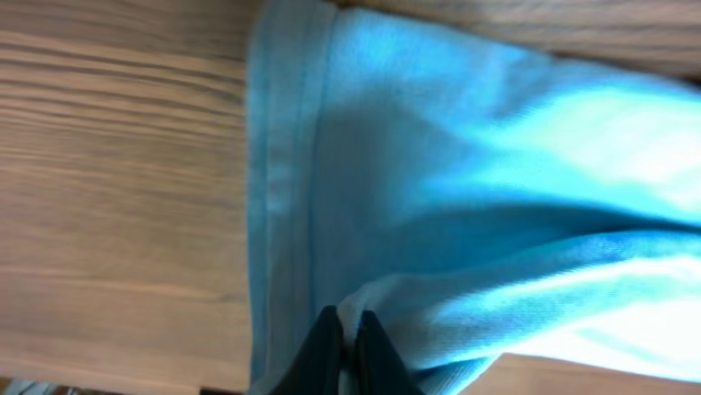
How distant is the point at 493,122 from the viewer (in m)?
0.122

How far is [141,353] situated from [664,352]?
15.94 inches

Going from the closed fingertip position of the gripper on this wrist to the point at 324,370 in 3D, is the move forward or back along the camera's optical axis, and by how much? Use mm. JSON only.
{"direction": "back", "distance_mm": 33}

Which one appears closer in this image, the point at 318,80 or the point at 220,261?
the point at 318,80

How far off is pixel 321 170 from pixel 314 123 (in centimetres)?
2.0

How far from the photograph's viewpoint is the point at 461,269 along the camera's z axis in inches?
6.26

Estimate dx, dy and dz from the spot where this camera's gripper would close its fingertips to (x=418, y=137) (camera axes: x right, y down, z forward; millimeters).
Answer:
(25, -56, 34)

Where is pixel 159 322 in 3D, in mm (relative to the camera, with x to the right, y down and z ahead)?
(-153, 98, 281)

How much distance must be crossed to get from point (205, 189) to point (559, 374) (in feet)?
0.931

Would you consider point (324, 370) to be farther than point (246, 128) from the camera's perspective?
No

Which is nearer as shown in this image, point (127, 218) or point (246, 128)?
point (246, 128)

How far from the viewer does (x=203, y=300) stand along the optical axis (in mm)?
250

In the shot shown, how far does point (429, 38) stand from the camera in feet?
0.363

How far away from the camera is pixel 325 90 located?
0.125 meters

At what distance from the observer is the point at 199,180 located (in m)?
0.170

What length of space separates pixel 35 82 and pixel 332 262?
0.143 m

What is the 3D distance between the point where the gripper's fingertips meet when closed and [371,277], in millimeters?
69

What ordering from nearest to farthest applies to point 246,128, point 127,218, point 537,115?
point 537,115
point 246,128
point 127,218

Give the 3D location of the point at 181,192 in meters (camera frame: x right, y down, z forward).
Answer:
(-0.085, -0.003, 0.177)

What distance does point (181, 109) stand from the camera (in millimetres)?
144

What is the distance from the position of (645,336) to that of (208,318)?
0.283 m

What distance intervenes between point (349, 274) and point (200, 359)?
0.788ft

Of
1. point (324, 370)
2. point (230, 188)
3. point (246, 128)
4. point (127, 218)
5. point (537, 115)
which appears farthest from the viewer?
point (127, 218)

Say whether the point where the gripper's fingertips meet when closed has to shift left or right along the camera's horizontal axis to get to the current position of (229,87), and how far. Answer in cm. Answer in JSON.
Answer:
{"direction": "left", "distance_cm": 4.5}

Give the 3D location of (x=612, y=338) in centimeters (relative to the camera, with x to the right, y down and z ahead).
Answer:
(14.9, 8.0, 20.0)

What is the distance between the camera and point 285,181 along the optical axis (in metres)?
0.150

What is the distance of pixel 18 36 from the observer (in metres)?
0.130
